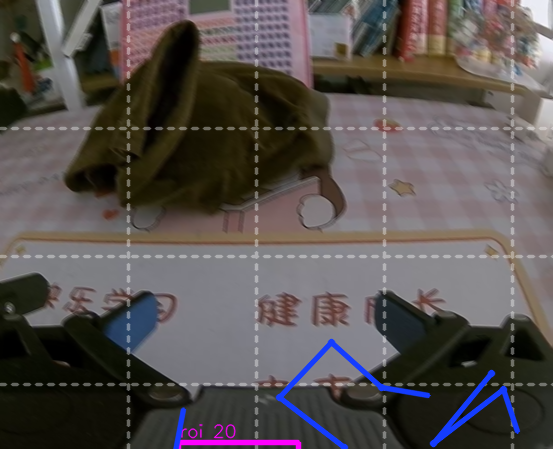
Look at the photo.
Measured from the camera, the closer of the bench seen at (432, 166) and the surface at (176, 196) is the surface at (176, 196).
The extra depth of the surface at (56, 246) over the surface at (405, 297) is 5 cm.
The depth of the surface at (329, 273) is 25 cm.
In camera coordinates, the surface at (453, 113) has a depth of 45 cm.
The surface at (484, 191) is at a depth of 31 cm.
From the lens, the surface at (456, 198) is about 31 cm away.
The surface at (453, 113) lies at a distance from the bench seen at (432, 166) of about 18 cm.
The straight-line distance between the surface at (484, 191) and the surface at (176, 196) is 31 cm.
